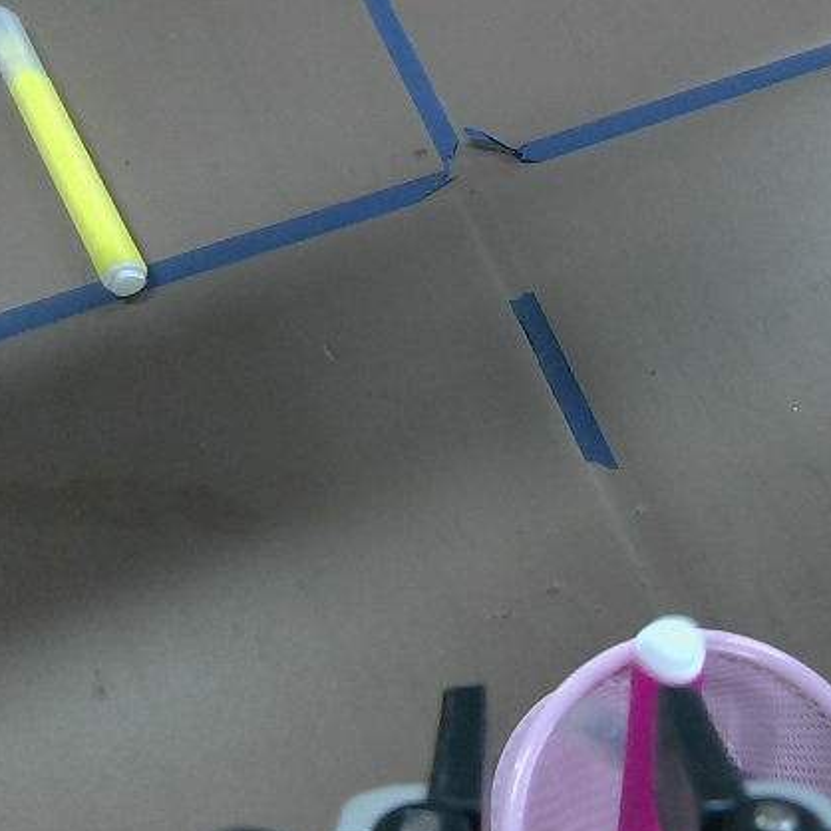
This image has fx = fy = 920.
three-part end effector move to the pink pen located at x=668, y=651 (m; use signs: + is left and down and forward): [-0.022, -0.007, 0.031]
